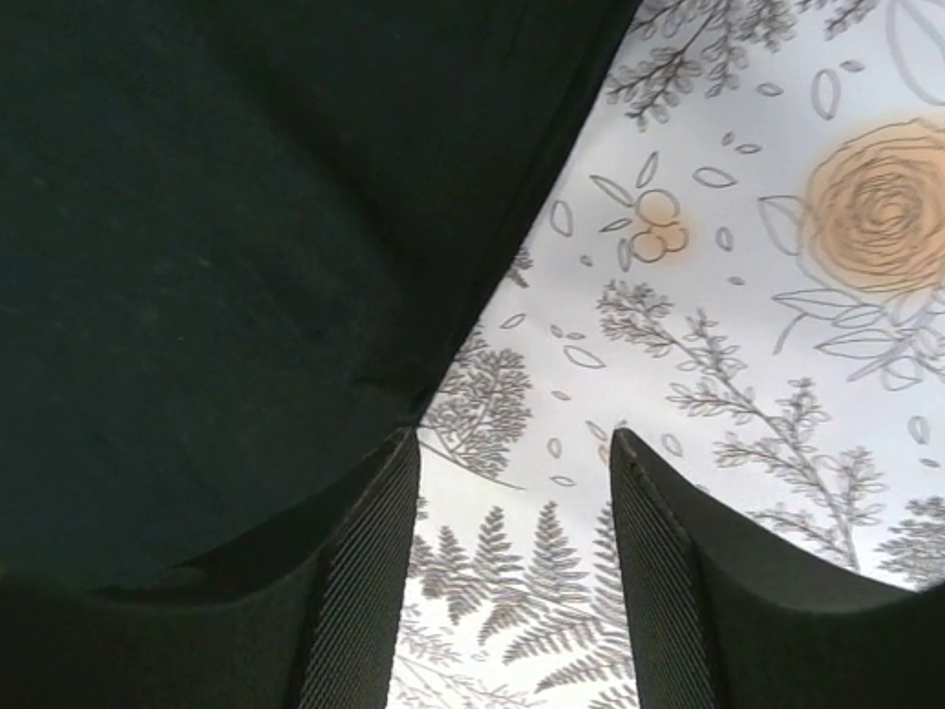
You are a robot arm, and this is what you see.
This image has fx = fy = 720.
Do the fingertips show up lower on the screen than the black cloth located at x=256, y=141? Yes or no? yes
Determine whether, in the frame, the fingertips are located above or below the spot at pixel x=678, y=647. above
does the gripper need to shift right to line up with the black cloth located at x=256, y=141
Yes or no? no
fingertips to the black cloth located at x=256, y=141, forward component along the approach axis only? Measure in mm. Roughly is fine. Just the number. 70
